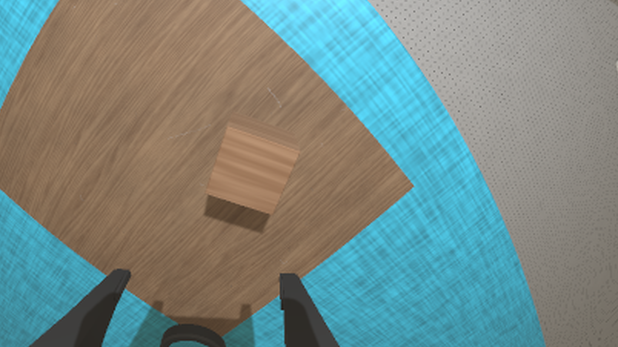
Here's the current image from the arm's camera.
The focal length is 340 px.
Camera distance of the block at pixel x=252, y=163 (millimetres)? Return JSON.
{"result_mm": 247}
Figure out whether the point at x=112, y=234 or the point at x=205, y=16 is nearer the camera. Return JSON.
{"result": "point at x=205, y=16"}
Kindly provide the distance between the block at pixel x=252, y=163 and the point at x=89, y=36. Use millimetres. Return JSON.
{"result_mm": 193}
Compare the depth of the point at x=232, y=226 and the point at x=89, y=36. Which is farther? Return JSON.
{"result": "point at x=232, y=226"}
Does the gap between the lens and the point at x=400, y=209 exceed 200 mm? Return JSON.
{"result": true}
